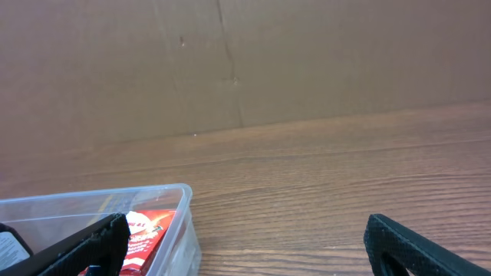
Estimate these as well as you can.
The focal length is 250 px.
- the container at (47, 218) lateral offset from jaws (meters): left by 0.264
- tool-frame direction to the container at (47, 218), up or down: down
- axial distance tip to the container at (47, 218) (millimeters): 182
